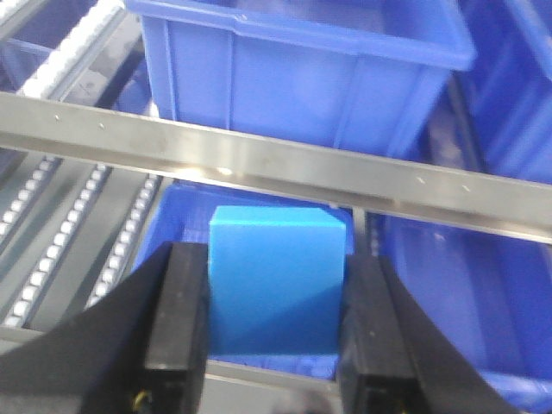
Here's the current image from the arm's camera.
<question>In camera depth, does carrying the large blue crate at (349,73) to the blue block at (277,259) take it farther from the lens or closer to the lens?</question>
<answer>closer</answer>
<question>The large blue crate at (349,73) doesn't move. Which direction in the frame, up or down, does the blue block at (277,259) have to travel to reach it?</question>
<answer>up</answer>
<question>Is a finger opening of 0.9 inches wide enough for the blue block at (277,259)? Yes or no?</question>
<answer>no</answer>
